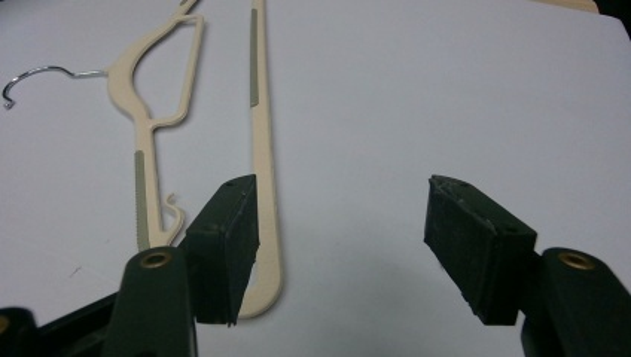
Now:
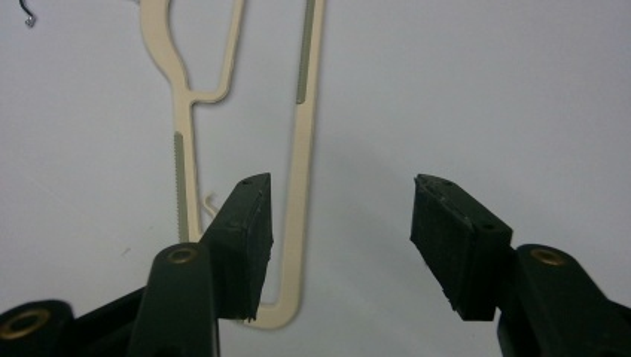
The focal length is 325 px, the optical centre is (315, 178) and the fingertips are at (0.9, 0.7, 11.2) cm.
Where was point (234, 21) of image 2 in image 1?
[190, 69]
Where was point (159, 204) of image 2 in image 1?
[117, 216]
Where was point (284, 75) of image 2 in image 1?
[238, 93]
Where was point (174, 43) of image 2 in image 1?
[137, 92]
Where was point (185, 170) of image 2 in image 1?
[145, 181]
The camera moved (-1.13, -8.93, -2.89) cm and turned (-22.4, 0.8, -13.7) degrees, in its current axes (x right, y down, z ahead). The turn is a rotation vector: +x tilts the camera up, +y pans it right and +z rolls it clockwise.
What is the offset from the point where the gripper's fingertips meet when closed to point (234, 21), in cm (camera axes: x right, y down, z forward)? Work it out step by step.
Match in image 1: (190, 69)
Lens distortion: small
Corrected for the turn = (190, 69) rotated by (22.4, -0.8, 13.7) degrees = (205, -143)
Shift in y = -143 - 21 = -164 px
Pixels from centre = -143 - 178 = -321 px
Depth = (focal length * move down - pixels from centre * move ahead) / shift = (325 * (-8.93) - (-321) * (-2.89)) / (-164) = (-2902.25 - 927.69) / (-164) = -3829.94 / (-164) = 23.4 cm
Right of the camera = (x - centre x) * depth / focal length = (234 - 315) * 23.4 / 325 = -5.8 cm
Down from the camera = (y - centre y) * depth / focal length = (21 - 178) * 23.4 / 325 = -11.3 cm
Offset = (right, down, depth) - fingertips = (-5.8, -11.3, 23.4) - (0.9, 0.7, 11.2) = (-6.7, -12.0, 12.2) cm
Between the fingers? no
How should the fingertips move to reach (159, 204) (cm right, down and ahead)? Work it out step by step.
Match in image 1: (117, 216)
Lens distortion: small
Corrected for the turn = (117, 216) rotated by (22.4, -0.8, 13.7) degrees = (110, 34)
Shift in y = 34 - 204 = -170 px
Pixels from centre = 34 - 178 = -144 px
Depth = (focal length * move down - pixels from centre * move ahead) / shift = (325 * (-8.93) - (-144) * (-2.89)) / (-170) = (-2902.25 - 416.16) / (-170) = -3318.41 / (-170) = 19.5 cm
Right of the camera = (x - centre x) * depth / focal length = (159 - 315) * 19.5 / 325 = -9.4 cm
Down from the camera = (y - centre y) * depth / focal length = (204 - 178) * 19.5 / 325 = 1.6 cm
Offset = (right, down, depth) - fingertips = (-9.4, 1.6, 19.5) - (0.9, 0.7, 11.2) = (-10.3, 0.9, 8.3) cm
Between the fingers? no
